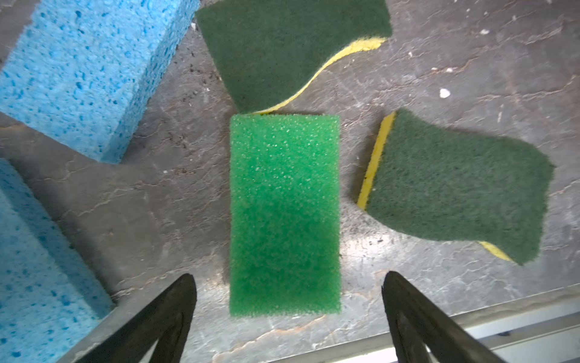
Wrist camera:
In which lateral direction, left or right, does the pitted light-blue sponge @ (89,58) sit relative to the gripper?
I'm going with left.
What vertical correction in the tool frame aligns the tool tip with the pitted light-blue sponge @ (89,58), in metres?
Approximately 0.091 metres up.
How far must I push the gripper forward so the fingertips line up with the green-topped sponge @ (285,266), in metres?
It's 0.022 metres.
